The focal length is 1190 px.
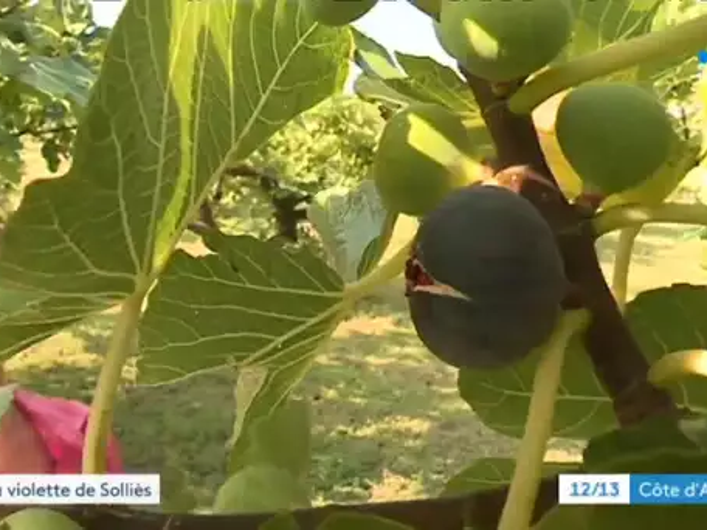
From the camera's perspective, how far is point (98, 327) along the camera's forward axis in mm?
3634

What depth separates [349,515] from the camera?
0.37 metres

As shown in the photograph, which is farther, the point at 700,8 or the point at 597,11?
the point at 700,8

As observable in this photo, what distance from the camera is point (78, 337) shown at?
143 inches

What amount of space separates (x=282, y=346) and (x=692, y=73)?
477 millimetres

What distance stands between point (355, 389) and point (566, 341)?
327 cm

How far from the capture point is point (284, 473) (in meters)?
0.46

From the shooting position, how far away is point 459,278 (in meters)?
0.36

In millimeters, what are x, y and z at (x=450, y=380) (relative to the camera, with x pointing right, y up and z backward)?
(299, -357, -3686)

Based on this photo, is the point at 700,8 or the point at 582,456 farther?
the point at 700,8

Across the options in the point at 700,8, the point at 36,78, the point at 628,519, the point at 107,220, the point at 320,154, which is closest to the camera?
the point at 628,519

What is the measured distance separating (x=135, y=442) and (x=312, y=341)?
104 inches

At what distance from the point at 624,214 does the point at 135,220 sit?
17 cm

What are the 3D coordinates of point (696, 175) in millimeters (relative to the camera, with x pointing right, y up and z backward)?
(275, 72, -963)

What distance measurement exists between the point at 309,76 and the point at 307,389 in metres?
3.15

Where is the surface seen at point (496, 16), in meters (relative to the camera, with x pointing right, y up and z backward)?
(0.04, 0.07, -0.35)

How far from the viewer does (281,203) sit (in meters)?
2.91

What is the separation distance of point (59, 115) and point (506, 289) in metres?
2.41

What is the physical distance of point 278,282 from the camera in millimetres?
455

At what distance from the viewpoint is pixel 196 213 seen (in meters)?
0.45

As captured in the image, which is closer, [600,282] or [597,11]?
[600,282]

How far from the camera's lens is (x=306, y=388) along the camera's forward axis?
360 centimetres

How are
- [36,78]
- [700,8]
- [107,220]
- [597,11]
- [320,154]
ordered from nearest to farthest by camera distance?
1. [107,220]
2. [597,11]
3. [700,8]
4. [36,78]
5. [320,154]
